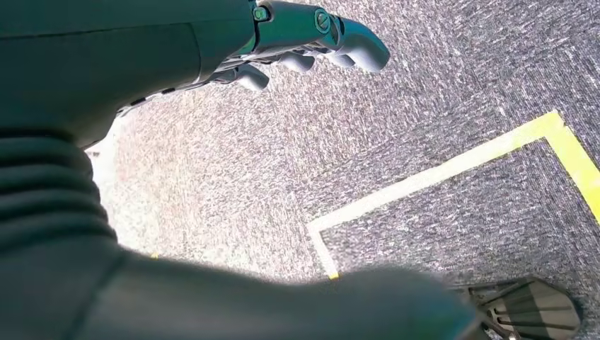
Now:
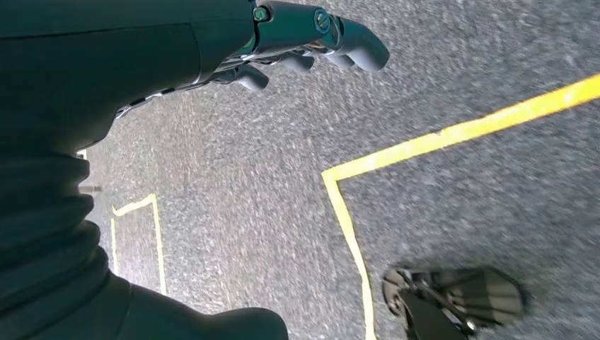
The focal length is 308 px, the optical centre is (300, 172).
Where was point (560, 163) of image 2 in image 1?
[510, 202]
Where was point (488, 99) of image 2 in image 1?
[442, 149]
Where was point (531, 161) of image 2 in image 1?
[486, 203]
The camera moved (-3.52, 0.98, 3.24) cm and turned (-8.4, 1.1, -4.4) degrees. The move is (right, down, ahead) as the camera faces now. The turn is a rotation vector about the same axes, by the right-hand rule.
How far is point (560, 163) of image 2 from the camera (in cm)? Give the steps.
In image 1: (510, 202)
Lens distortion: small
Without the rotation = (510, 202) rotated by (8.4, -1.1, 4.4) degrees = (499, 172)
Parallax in x = 499 - 560 = -61 px
Pixels from centre = 499 - 300 = 199 px
Depth = (focal length · move right - pixels from centre · move ahead) / parallax = (308 · (-3.52) - 199 · 3.24) / (-61) = (-1084.16 - 644.76) / (-61) = -1728.92 / (-61) = 28.3 cm
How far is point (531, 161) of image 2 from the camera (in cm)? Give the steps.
In image 1: (486, 203)
Lens distortion: small
Without the rotation = (486, 203) rotated by (8.4, -1.1, 4.4) degrees = (476, 171)
Parallax in x = 476 - 531 = -55 px
Pixels from centre = 476 - 300 = 176 px
Depth = (focal length · move right - pixels from centre · move ahead) / parallax = (308 · (-3.52) - 176 · 3.24) / (-55) = (-1084.16 - 570.24) / (-55) = -1654.4 / (-55) = 30.1 cm
